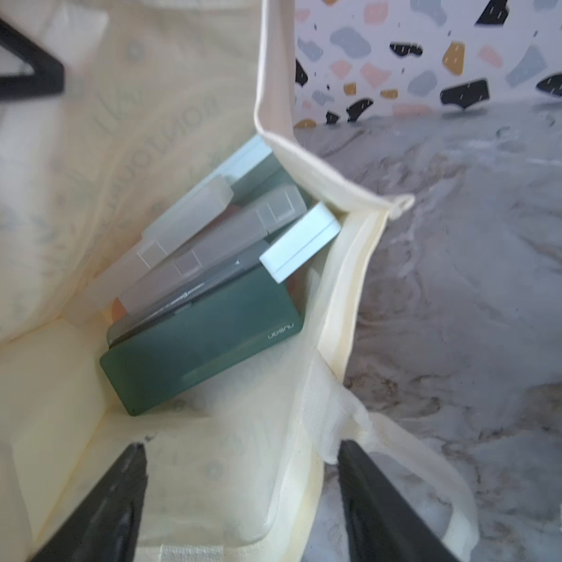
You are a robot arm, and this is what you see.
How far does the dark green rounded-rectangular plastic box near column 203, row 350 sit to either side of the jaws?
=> The lateral move that lines the hand up with the dark green rounded-rectangular plastic box near column 203, row 350 is 3.7 centimeters to the left.
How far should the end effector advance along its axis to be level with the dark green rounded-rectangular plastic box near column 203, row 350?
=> Along the gripper's pointing direction, the dark green rounded-rectangular plastic box near column 203, row 350 lies ahead of the fingertips by 16.3 centimeters.
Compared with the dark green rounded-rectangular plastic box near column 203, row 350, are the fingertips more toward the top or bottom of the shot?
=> The fingertips are nearer the bottom of the shot than the dark green rounded-rectangular plastic box near column 203, row 350.
